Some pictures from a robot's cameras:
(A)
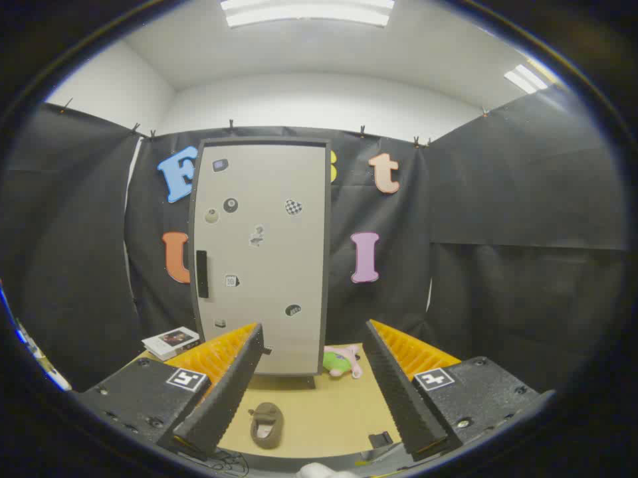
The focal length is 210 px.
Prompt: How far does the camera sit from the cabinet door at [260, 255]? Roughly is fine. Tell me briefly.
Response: Roughly 496 mm from the viewpoint.

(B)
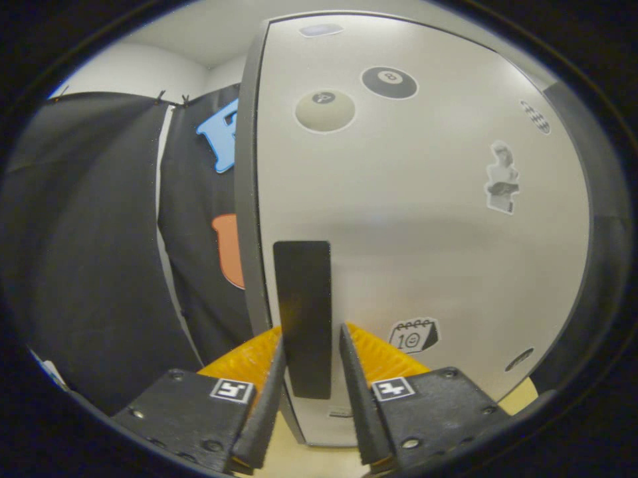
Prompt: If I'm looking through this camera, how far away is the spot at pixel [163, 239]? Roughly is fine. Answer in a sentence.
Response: I'd estimate 755 mm.

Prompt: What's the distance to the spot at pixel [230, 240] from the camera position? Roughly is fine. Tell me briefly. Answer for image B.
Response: Looks like 717 mm.

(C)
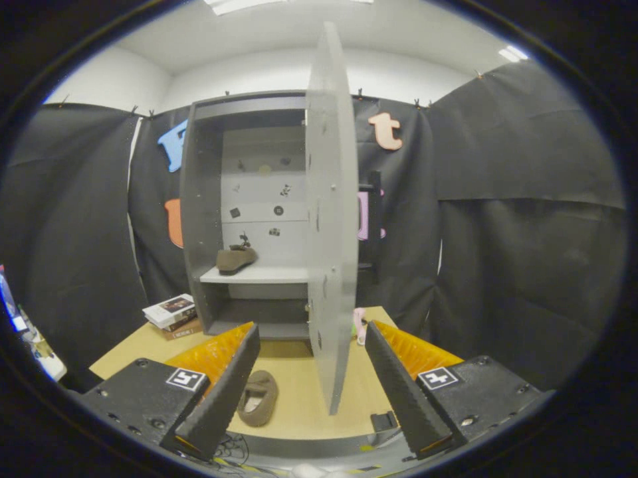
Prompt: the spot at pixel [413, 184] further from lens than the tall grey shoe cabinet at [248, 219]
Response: yep

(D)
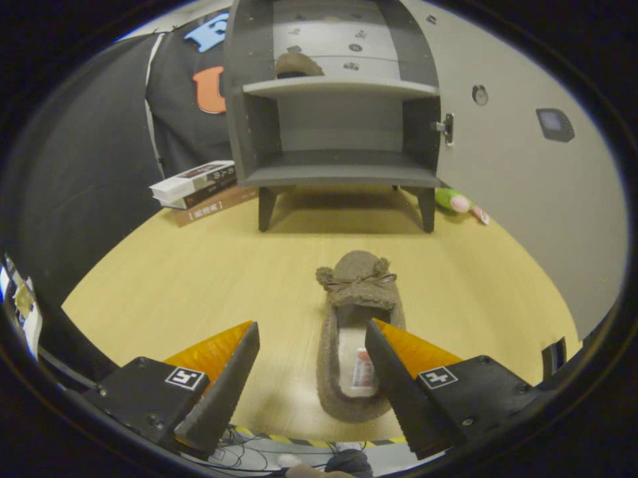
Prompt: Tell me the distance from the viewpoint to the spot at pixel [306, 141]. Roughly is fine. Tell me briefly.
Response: Maybe 538 mm.

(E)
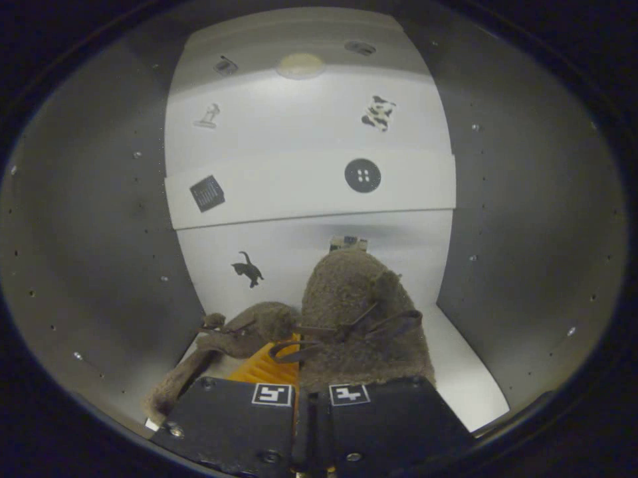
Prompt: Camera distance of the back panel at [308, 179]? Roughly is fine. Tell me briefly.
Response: Close to 191 mm.

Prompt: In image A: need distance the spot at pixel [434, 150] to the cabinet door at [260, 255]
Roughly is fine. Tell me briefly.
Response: Estimated: 1242 mm.

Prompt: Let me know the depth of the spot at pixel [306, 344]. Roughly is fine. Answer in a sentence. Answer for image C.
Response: It's about 699 mm away.

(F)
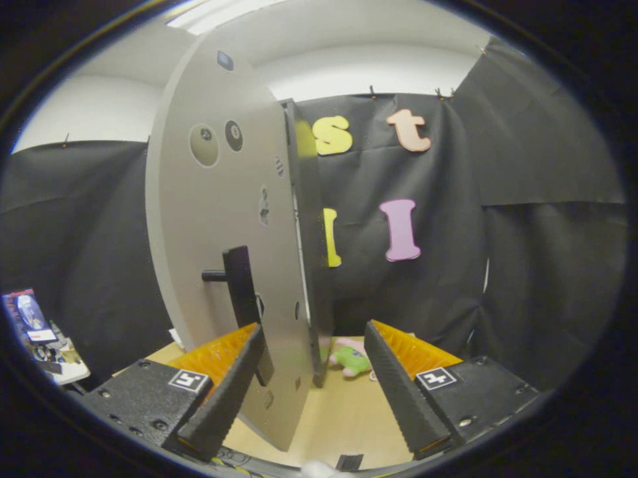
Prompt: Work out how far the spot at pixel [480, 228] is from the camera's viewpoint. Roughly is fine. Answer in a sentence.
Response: It's 770 mm away.

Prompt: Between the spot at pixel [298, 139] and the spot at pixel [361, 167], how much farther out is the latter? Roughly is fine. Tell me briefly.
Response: About 465 mm further away.

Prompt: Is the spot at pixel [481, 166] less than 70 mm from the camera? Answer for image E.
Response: nope

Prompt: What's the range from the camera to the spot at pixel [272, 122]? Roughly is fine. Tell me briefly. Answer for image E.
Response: Close to 174 mm.

